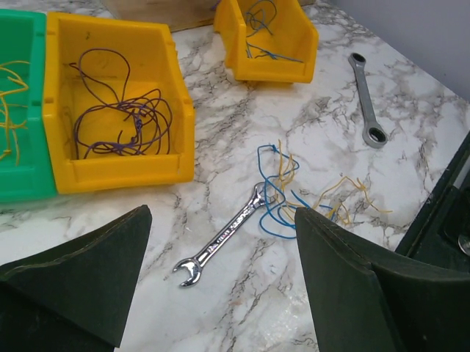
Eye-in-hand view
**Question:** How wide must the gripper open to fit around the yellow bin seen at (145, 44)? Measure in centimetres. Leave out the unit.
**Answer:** 12.1

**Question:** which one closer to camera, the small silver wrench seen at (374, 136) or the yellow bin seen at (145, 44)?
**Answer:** yellow bin

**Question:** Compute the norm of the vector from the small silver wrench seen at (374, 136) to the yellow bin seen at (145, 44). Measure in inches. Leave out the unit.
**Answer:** 13.9

